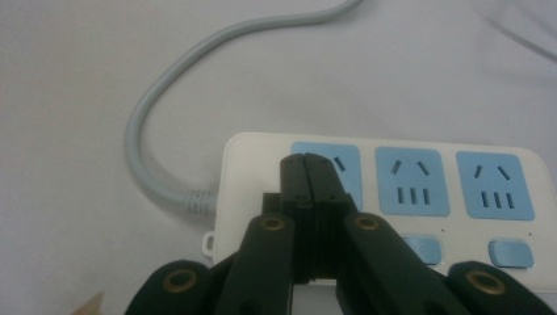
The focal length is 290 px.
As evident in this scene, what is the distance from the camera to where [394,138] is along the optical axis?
0.584 ft

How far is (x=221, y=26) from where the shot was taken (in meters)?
0.198

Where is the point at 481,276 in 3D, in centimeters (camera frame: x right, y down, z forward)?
(3.9, 2.3, 5.5)

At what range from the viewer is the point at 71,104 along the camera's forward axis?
0.563 feet

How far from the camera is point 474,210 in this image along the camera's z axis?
133 mm

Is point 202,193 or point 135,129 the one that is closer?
point 202,193

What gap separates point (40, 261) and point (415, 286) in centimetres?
17.3

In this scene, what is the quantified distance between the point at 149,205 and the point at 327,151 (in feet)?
0.327

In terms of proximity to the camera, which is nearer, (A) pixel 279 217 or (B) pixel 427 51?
(A) pixel 279 217

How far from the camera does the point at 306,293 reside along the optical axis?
0.475 feet

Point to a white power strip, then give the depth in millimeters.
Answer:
(422, 163), 139 millimeters

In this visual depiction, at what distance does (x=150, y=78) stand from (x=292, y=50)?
3.73 inches

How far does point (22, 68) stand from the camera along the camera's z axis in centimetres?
17.7

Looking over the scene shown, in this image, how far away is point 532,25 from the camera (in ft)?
0.715

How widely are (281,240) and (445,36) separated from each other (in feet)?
0.717

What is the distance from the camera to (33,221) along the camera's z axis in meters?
0.148

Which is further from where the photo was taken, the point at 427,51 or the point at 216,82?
the point at 427,51

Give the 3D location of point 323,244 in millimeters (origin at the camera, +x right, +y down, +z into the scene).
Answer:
(12, 24, 78)
